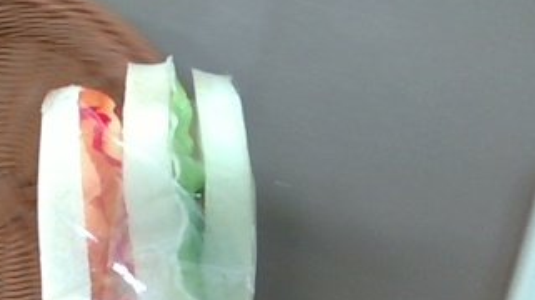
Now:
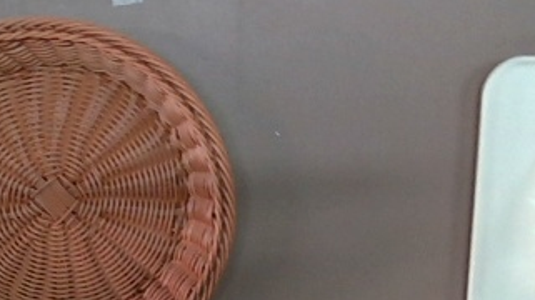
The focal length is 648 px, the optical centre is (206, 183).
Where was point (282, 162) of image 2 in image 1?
[280, 218]
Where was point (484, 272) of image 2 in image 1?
out of view
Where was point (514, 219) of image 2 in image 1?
out of view
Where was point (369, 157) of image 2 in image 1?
[386, 238]
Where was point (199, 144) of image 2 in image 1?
hidden
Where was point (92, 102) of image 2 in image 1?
hidden
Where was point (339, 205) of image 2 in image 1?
[336, 287]
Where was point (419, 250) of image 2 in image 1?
out of view
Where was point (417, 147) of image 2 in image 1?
[447, 240]
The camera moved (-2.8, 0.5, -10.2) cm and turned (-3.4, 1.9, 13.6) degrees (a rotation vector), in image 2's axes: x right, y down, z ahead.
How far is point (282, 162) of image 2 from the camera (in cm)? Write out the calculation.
In image 1: (280, 218)
Lens distortion: small
Without the rotation = (280, 218) rotated by (3.4, -1.9, -13.6) degrees = (260, 164)
Parallax in x = 260 - 282 = -22 px
Pixels from centre = 260 - 206 = 54 px
Depth = (focal length * move right - pixels from centre * move ahead) / parallax = (648 * (-2.8) - 54 * (-10.2)) / (-22) = (-1814.4 - (-550.8)) / (-22) = -1263.6 / (-22) = 57.4 cm
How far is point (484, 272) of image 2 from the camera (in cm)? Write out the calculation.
In image 1: out of view, so can't triangulate
Depth by eye ≈ 58.2 cm
